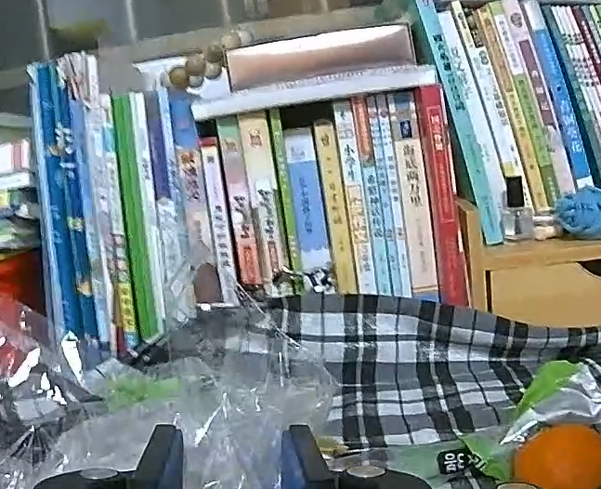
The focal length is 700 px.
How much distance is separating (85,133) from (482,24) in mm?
354

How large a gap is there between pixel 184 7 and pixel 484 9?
395 millimetres

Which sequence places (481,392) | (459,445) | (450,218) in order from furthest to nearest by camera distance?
(450,218)
(481,392)
(459,445)

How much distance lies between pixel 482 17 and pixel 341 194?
8.07 inches

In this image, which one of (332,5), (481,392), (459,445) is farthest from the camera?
(332,5)

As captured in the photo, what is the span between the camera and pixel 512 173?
60.0cm

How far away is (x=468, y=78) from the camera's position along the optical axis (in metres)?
0.593

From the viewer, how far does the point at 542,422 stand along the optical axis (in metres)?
0.377

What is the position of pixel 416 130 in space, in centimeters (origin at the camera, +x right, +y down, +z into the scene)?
(9.7, -9.4, 56.6)

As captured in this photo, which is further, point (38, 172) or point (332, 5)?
point (332, 5)

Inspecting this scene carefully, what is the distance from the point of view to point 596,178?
1.974ft

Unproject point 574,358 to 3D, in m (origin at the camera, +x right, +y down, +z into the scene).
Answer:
(0.219, 0.087, 0.517)

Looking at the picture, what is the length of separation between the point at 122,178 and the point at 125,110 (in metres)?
0.058

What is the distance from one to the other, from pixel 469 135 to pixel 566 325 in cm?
17.8

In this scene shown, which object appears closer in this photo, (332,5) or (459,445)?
(459,445)

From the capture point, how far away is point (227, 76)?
1.929 feet

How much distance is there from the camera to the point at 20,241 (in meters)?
0.537

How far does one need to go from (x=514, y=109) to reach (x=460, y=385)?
0.820 feet

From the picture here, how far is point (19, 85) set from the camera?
33.19 inches

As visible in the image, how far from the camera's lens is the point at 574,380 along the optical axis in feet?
1.269

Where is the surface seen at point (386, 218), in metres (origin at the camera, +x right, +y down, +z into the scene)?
(0.073, -0.023, 0.584)

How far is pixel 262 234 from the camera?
58.7 centimetres

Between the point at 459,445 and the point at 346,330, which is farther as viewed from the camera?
the point at 346,330
